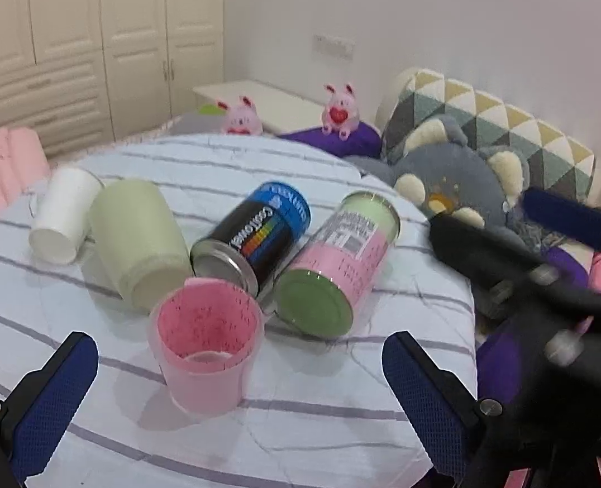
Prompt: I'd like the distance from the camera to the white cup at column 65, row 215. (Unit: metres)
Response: 0.263

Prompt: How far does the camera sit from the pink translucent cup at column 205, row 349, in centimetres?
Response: 23.3

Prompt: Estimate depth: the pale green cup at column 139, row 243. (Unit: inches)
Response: 9.3

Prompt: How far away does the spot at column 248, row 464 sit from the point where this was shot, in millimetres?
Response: 173

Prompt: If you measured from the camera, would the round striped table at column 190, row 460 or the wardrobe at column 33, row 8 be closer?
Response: round striped table

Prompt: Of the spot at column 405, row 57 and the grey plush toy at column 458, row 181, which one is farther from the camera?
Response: spot at column 405, row 57

